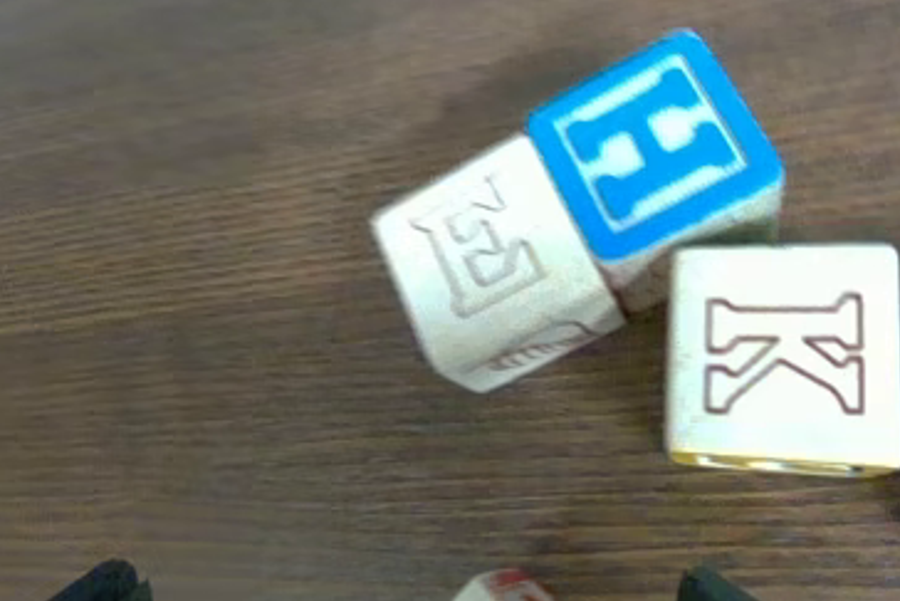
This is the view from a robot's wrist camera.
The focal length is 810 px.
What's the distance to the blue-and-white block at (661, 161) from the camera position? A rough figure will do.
13 cm or so.
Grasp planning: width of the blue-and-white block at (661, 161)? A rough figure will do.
3 cm
